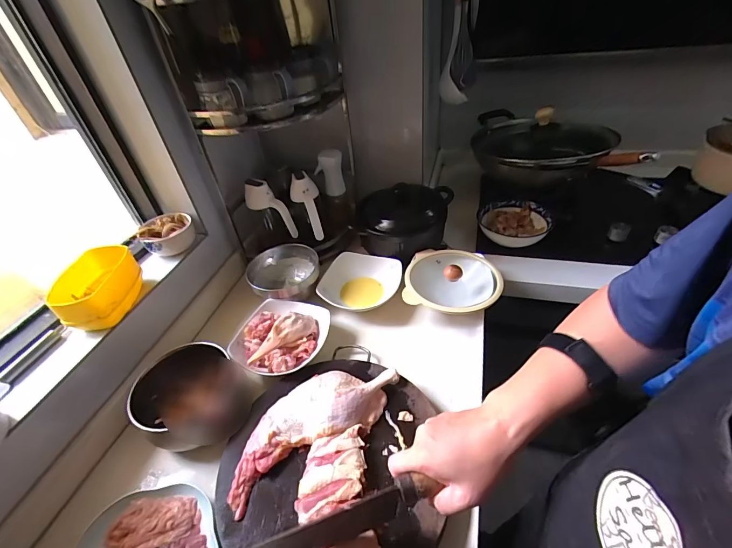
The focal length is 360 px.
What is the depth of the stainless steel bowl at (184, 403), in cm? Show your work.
Opposite edges: (147, 439), (233, 361)
Physical size ~ 19.3 cm
Size in pixels = sqrt((233 - 147)**2 + (439 - 361)**2) = 116 px
Distance = focal length * physical size / size in pixels = 360 * 19.3 / 116 = 59.9 cm
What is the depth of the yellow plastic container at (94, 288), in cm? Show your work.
Opposite edges: (62, 324), (132, 254)
Physical size ~ 16.7 cm
Size in pixels = sqrt((132 - 62)**2 + (324 - 254)**2) = 99 px
Distance = focal length * physical size / size in pixels = 360 * 16.7 / 99 = 60.7 cm
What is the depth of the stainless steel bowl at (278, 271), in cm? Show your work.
Opposite edges: (245, 271), (319, 271)
Physical size ~ 16.5 cm
Size in pixels = 319 - 245 = 74 px
Distance = focal length * physical size / size in pixels = 360 * 16.5 / 74 = 80.3 cm
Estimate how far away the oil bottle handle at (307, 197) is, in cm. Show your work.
Opposite edges: (291, 181), (324, 235)
Physical size ~ 14.5 cm
Size in pixels = sqrt((324 - 291)**2 + (235 - 181)**2) = 63 px
Distance = focal length * physical size / size in pixels = 360 * 14.5 / 63 = 82.9 cm
